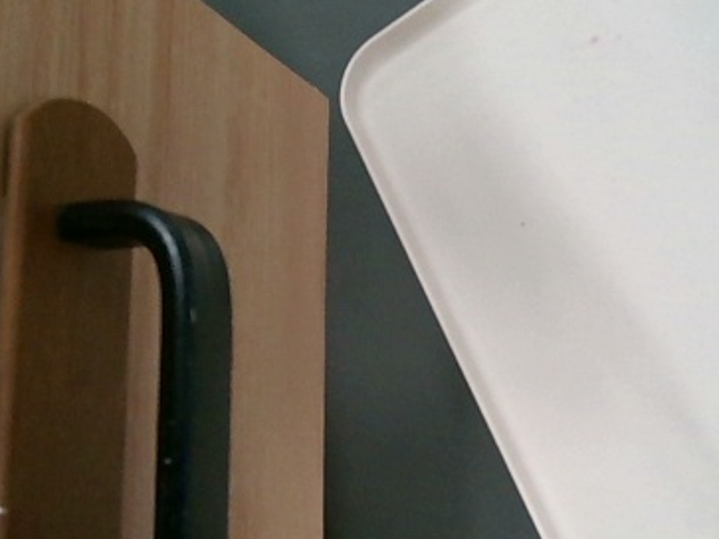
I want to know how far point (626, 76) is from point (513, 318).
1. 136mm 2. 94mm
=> 1. 136mm
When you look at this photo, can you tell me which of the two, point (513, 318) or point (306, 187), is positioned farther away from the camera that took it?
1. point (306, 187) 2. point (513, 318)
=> 2. point (513, 318)
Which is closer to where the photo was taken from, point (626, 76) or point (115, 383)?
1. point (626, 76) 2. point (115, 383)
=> 2. point (115, 383)
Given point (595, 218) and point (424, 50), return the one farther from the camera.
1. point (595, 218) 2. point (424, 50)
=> 2. point (424, 50)
